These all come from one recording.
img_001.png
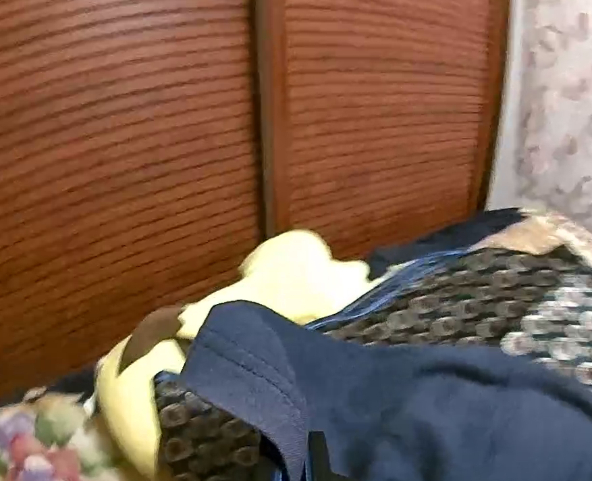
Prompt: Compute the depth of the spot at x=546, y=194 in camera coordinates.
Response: 180.4 centimeters.

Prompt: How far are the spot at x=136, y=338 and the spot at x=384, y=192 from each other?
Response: 66.6 centimeters.

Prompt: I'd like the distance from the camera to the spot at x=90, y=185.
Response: 59.1 centimeters.

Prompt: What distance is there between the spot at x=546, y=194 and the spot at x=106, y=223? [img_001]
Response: 193.8 centimeters.

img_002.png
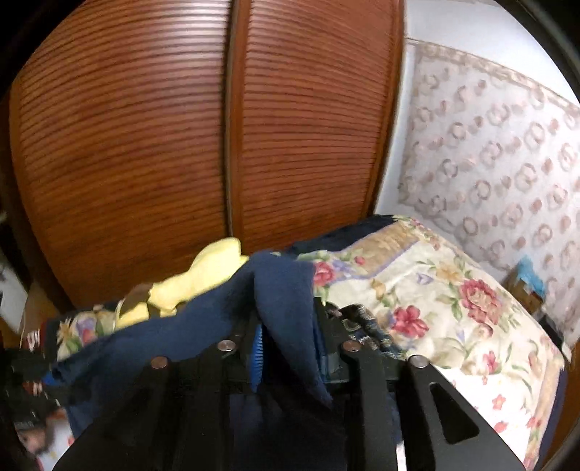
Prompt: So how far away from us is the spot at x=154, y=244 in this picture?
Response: 49.5 centimeters.

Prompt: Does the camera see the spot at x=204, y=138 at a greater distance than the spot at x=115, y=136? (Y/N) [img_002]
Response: Y.

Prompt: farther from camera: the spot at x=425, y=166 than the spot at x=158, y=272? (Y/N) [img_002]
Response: Y.

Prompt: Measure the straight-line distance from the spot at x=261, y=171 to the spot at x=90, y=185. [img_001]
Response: 30.4 centimeters.

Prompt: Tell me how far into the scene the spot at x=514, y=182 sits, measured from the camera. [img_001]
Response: 195.9 centimeters.

